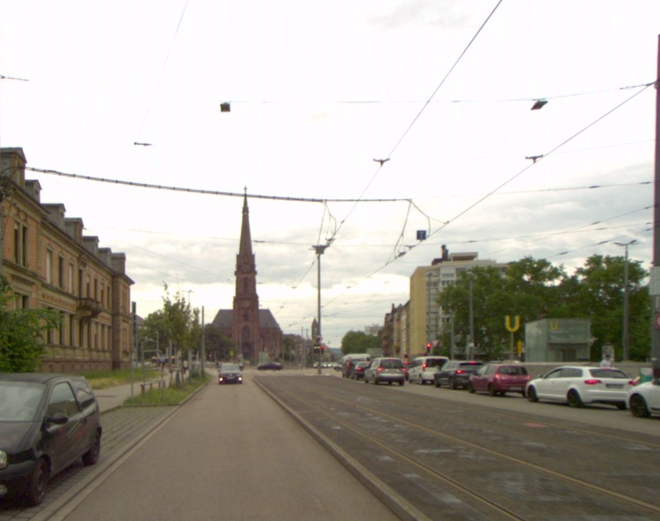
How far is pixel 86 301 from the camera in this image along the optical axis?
41.1m

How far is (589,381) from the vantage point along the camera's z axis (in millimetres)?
18320

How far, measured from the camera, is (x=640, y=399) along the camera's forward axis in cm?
1558

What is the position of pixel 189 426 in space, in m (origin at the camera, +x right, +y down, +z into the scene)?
(-3.66, 4.25, 12.76)

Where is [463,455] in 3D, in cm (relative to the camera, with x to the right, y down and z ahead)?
(211, 318, 869)

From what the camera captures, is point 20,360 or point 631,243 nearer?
point 20,360

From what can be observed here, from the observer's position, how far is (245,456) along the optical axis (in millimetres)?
8667

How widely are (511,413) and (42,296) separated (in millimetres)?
27509

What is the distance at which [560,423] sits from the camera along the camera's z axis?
1345 centimetres

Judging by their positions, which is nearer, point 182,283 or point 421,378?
point 182,283

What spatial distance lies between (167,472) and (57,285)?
33761 millimetres

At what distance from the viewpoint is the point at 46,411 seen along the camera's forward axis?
22.2ft

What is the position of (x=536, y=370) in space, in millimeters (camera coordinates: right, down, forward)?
(10963, 6279, 31002)

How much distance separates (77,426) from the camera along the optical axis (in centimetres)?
639

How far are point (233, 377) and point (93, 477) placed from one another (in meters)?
29.2

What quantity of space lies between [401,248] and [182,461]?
1416cm

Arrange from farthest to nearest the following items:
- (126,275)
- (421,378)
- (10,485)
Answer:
(126,275) > (421,378) > (10,485)

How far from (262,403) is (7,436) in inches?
605

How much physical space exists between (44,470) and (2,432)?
1.60 meters

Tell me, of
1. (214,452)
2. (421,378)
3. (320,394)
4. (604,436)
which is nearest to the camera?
(214,452)

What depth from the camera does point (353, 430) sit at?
37.1 ft

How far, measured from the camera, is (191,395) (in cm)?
2340

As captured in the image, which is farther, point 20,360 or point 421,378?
point 421,378
